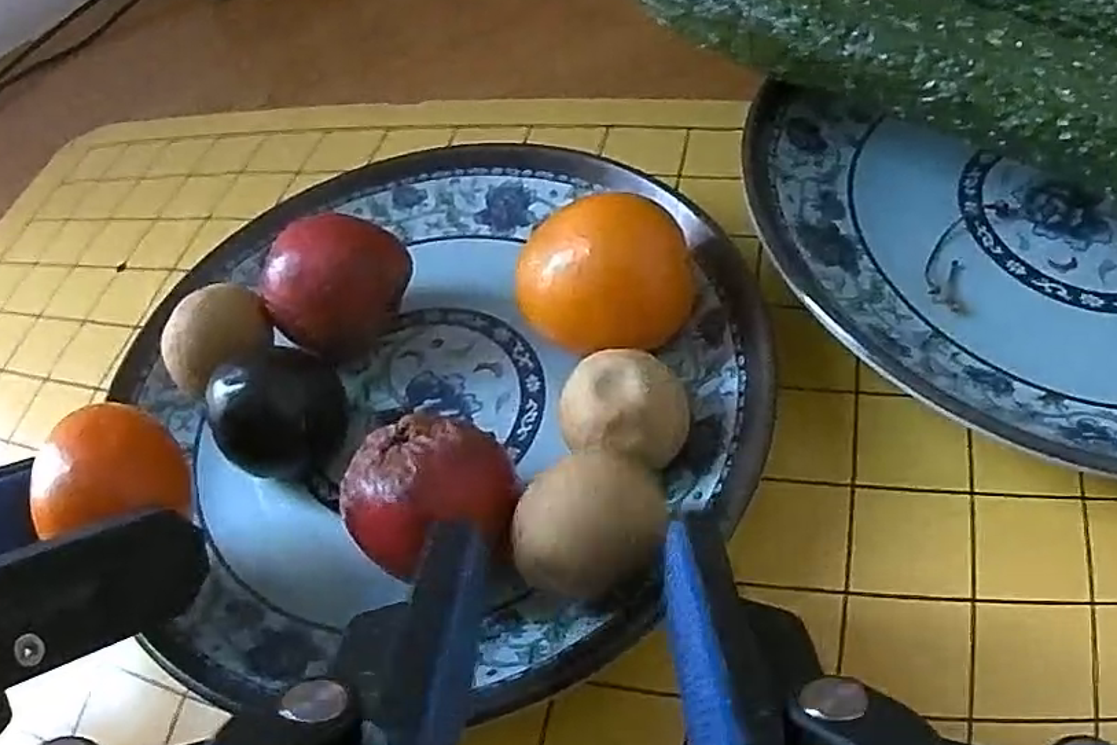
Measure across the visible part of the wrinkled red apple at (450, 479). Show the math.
Actual span ≈ 3.0 cm
Edge pixels: (344, 521), (509, 456)
Apparent span = √((509 - 344)² + (521 - 456)²) = 177 px
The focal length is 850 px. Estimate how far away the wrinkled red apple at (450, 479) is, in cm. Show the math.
Depth = focal length · actual span / apparent span = 850 · 3.0 / 177 = 14.4 cm
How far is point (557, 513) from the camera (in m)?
0.131
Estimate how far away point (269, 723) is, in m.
0.074
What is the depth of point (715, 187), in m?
0.219
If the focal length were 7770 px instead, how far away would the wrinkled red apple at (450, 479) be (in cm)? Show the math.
Depth = focal length · actual span / apparent span = 7770 · 3.0 / 177 = 131.7 cm
